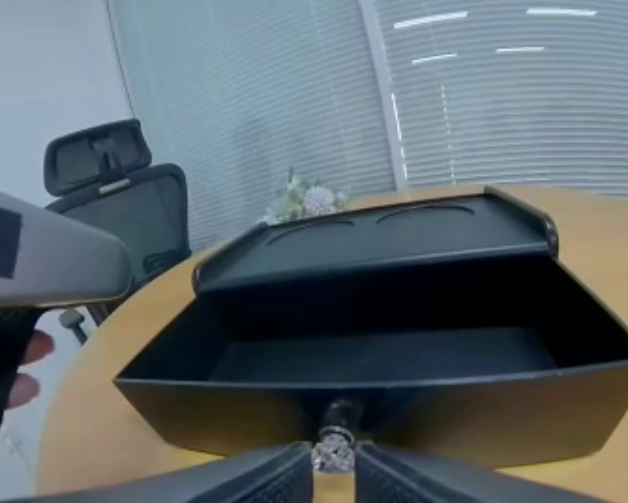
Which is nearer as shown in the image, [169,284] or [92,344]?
[92,344]

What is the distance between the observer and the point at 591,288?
0.17 m

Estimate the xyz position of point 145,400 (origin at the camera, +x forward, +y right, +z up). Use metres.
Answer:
(0.127, -0.093, -0.076)

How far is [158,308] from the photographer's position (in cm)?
37.2

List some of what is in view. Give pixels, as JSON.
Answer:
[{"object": "small clear drawer knob", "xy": [332, 449]}]

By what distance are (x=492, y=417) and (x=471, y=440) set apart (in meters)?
0.01

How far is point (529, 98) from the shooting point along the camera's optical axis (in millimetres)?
659

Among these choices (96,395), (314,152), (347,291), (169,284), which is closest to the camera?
(347,291)

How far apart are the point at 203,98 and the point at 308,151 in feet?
1.54

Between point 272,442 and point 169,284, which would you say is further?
point 169,284

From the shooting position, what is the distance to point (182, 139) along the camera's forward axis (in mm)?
1117

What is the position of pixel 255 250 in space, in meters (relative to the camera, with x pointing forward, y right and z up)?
(0.238, -0.049, 0.001)

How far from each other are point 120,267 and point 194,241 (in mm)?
1289

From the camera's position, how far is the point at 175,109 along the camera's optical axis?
1077 millimetres

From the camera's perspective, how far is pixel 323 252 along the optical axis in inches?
7.48

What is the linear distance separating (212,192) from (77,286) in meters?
1.16

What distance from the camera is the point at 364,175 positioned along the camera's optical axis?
92.5 cm

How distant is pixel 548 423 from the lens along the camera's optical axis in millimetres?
84
